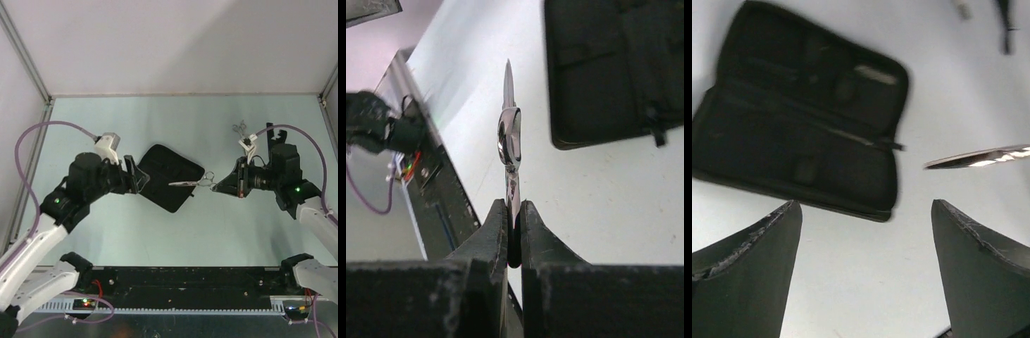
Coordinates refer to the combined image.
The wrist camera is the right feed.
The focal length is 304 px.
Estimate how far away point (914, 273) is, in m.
0.375
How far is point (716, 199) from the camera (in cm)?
29.9
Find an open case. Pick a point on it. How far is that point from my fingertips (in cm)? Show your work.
Where the fingertips would meet: pixel (865, 208), depth ≈ 14.9 cm
Open case: pixel (793, 134), depth ≈ 32.5 cm
Ahead = object depth - fingertip depth = 32.5 - 14.9 = 17.6 cm
Right of the fingertips ≈ -7.9 cm
Down from the fingertips ≈ -5.7 cm
Total distance = sqrt(ahead^2 + right^2 + down^2) = sqrt(17.6^2 + (-7.9)^2 + (-5.7)^2) = 20.1 cm
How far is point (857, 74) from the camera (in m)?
0.372
